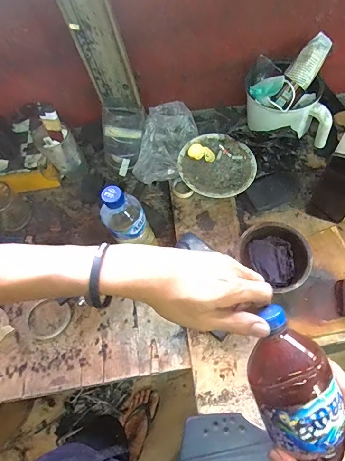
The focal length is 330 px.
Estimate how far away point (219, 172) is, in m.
0.731
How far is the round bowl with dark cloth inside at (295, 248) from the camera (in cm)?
64.8
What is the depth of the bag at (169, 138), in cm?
72.5
